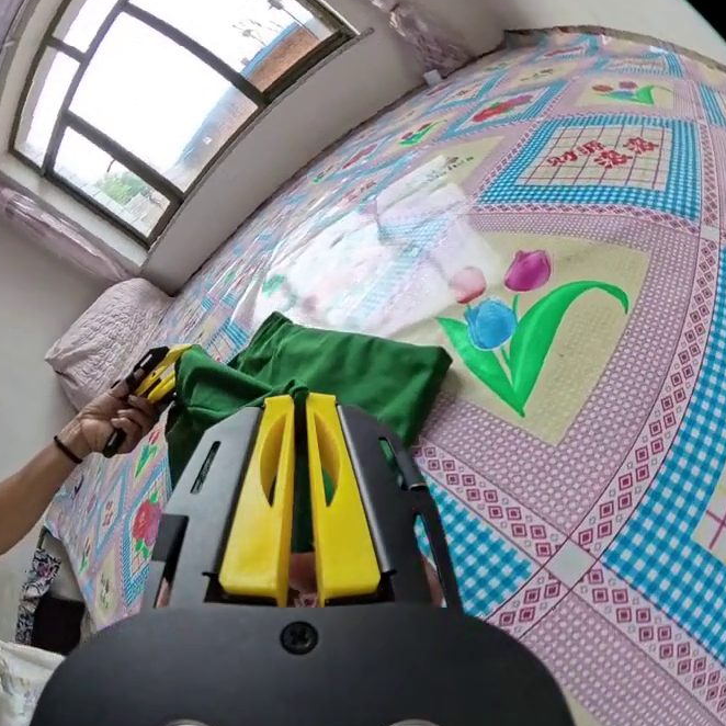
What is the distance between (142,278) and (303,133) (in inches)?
68.23

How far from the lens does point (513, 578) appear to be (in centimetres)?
14.4

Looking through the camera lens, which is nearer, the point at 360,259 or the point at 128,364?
the point at 360,259

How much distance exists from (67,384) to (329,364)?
2.334 meters

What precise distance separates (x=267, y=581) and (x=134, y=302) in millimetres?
2644

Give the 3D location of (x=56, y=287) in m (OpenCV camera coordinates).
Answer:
(-2.542, -0.762, 1.771)

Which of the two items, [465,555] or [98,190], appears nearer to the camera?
[465,555]

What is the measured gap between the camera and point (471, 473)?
0.670ft

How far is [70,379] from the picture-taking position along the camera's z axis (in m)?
1.516

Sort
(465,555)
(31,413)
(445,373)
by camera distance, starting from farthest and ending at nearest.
(31,413) → (445,373) → (465,555)

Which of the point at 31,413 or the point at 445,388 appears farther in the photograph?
the point at 31,413

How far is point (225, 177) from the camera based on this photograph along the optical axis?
5.497 ft

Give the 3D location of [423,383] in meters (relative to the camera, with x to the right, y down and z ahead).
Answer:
(0.050, 0.016, 0.253)

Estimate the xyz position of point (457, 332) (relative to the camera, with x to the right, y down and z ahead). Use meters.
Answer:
(0.090, -0.029, 0.290)

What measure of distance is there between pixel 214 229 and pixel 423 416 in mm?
2233

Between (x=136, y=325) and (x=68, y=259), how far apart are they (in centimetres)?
96.3

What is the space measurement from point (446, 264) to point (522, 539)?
299 mm

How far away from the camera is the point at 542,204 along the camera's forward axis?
1.053 ft

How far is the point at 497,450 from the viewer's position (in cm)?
20.3

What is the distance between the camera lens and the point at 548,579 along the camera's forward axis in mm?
133

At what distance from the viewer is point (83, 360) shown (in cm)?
159.1

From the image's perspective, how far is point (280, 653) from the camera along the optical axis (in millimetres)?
35

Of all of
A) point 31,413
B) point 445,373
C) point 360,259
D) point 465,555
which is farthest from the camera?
point 31,413
